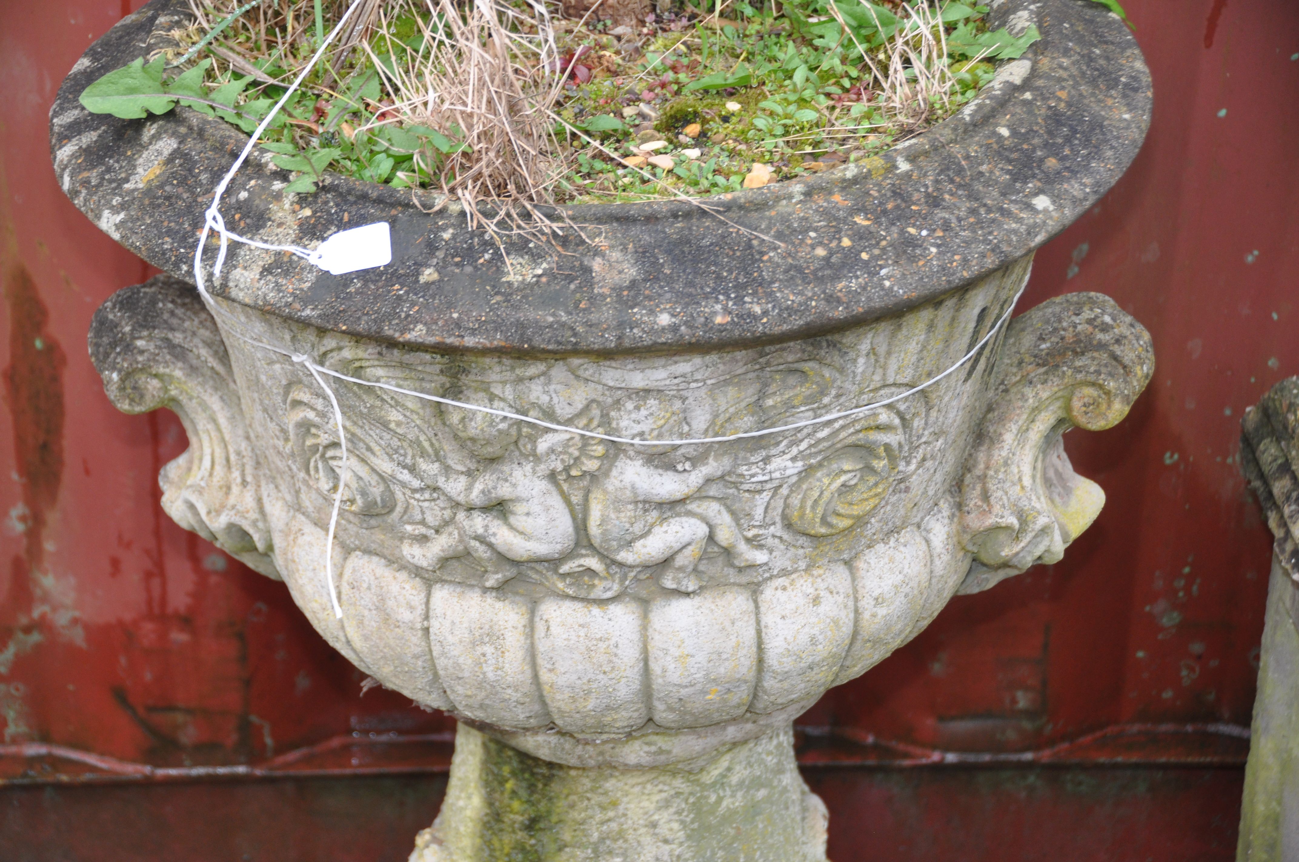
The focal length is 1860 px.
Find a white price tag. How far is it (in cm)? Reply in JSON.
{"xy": [355, 249], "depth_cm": 89.0}
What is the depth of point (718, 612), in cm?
99.2
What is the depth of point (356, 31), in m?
1.044
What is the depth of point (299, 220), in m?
0.911
